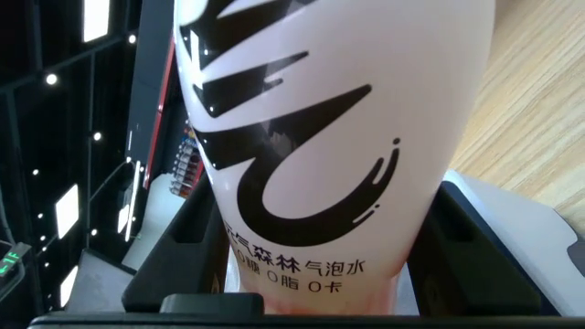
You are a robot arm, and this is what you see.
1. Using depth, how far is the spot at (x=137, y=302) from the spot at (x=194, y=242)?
It comes to 0.9 inches.
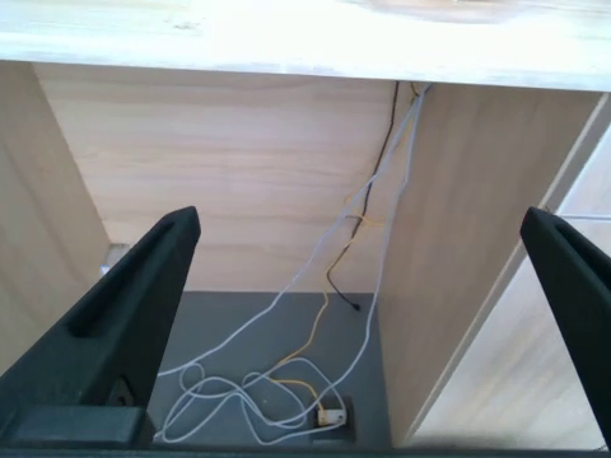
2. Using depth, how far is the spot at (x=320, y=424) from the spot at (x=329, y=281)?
It comes to 15.9 inches.
